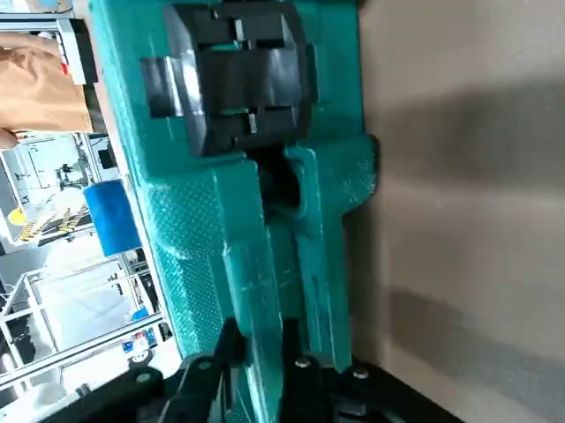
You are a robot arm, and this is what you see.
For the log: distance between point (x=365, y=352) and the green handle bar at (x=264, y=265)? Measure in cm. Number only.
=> 11.2
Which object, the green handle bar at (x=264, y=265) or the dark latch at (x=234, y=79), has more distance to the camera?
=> green handle bar
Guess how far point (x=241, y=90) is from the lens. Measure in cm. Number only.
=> 10.8
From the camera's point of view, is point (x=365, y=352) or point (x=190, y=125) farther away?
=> point (x=365, y=352)
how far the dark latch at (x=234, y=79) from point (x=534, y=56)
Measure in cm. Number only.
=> 8.5
